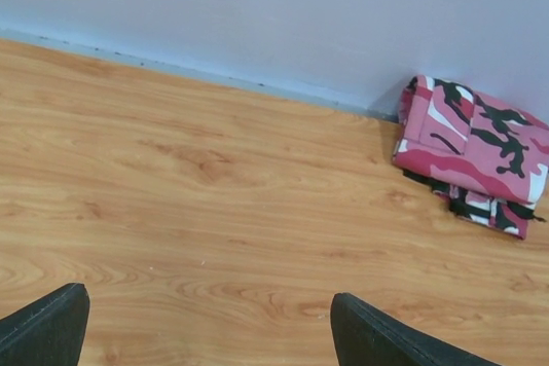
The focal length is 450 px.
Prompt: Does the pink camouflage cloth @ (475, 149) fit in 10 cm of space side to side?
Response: No.

